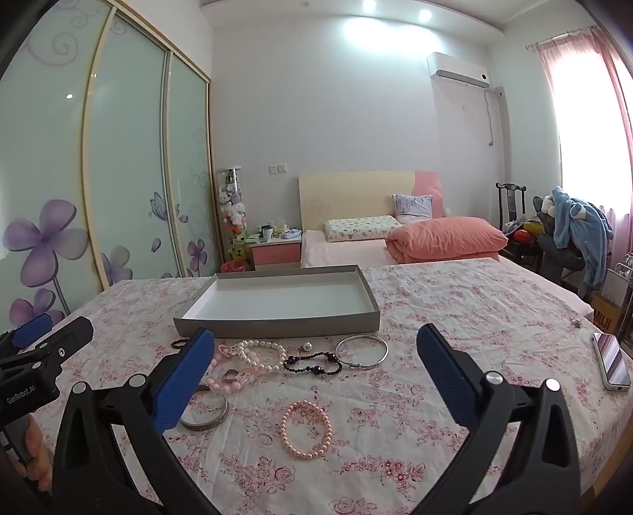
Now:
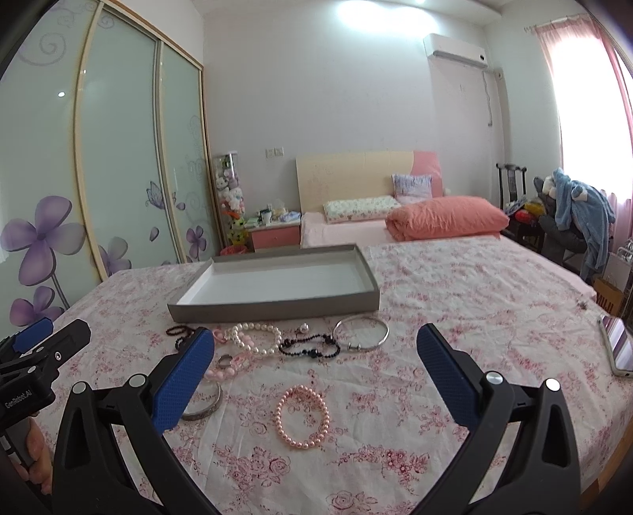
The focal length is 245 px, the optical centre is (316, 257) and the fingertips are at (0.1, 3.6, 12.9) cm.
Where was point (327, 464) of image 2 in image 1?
[330, 472]
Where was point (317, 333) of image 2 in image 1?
[319, 351]
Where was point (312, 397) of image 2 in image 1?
[315, 411]
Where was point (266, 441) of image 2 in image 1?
[272, 451]
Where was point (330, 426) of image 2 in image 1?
[332, 438]
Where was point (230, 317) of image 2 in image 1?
[235, 333]
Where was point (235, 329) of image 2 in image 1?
[241, 345]
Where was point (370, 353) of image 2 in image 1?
[370, 371]
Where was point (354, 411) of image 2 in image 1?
[355, 424]
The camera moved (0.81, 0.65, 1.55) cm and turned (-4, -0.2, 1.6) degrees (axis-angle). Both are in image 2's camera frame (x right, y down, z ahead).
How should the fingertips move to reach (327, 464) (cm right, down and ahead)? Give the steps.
In image 1: (330, 472)
Lens distortion: too large to triangulate
Estimated depth ≈ 13.9 cm
Right of the camera ≈ 0.9 cm
Down from the camera ≈ 16.0 cm
Offset = (right, down, depth) − fingertips = (0.9, 16.0, 13.9) − (0.1, 3.6, 12.9) = (0.8, 12.4, 1.0) cm
Between the fingers? no
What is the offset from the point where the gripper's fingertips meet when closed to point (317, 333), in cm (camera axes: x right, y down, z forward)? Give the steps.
In image 1: (319, 351)
Lens distortion: small
Corrected for the turn = (319, 351) rotated by (4, 0.2, -1.6) degrees = (322, 332)
Disparity in x = 322 − 317 = 5 px, too small to triangulate
Estimated depth ≈ 30.1 cm
Right of the camera ≈ 0.1 cm
Down from the camera ≈ 9.7 cm
Offset = (right, down, depth) − fingertips = (0.1, 9.7, 30.1) − (0.1, 3.6, 12.9) = (0.0, 6.1, 17.2) cm
Between the fingers? no
